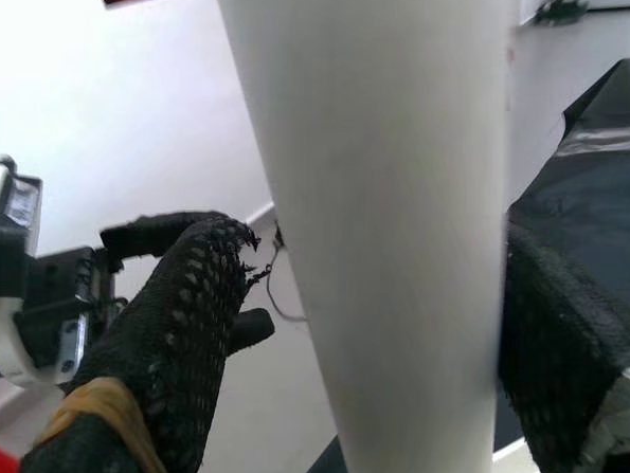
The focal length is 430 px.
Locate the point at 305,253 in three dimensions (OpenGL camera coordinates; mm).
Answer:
(-2, -3, -66)

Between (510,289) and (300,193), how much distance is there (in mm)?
38

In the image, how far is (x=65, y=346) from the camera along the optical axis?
0.568 ft

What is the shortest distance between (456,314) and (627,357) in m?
0.02

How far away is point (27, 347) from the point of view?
17.0 centimetres

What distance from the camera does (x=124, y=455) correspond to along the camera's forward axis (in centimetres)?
6.4

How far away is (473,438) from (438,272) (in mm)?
41

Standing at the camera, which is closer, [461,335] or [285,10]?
[285,10]

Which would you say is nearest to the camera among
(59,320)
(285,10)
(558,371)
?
(285,10)

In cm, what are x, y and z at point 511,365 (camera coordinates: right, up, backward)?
(3.3, -2.2, -7.3)

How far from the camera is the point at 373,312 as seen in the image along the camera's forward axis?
0.212 feet

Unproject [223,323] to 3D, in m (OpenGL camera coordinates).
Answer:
(-0.016, -0.016, -0.077)

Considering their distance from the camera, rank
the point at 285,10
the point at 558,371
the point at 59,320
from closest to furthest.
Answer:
the point at 285,10, the point at 558,371, the point at 59,320

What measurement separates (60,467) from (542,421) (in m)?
0.07

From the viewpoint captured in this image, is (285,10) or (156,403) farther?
(156,403)

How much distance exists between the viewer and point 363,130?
5.2 cm

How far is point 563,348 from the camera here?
2.47 inches

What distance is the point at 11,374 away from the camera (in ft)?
0.55

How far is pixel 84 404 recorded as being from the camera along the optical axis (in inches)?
2.60

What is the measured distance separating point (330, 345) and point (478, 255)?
0.03 metres

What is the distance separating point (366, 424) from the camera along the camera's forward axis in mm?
76

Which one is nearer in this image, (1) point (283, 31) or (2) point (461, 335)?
(1) point (283, 31)
